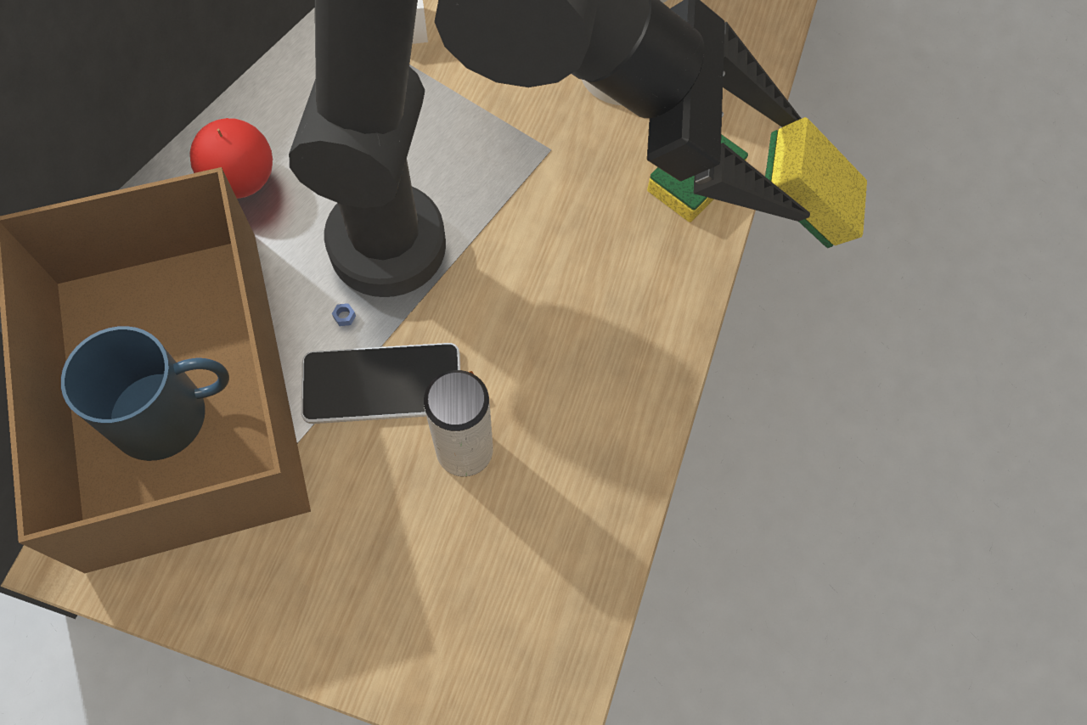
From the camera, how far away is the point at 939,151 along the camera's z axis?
82.92 inches

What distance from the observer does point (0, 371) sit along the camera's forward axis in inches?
49.74

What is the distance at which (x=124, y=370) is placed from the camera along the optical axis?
2.858ft

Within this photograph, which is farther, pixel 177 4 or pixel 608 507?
pixel 177 4

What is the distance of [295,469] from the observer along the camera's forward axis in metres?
0.83

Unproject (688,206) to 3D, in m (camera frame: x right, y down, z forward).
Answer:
(0.148, -0.159, 0.969)

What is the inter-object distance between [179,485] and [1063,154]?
2.03m

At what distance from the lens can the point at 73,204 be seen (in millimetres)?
842

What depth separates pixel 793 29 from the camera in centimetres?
110.0

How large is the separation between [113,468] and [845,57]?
1.91m

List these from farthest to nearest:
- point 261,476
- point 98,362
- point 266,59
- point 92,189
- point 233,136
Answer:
1. point 92,189
2. point 266,59
3. point 233,136
4. point 98,362
5. point 261,476

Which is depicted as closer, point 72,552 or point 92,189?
point 72,552

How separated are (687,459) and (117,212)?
119.2 cm

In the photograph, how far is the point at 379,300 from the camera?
945 mm

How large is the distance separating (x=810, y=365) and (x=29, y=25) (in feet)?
4.71

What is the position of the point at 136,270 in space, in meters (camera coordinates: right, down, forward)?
(-0.408, -0.092, 0.948)

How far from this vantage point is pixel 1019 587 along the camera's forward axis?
1.72 meters
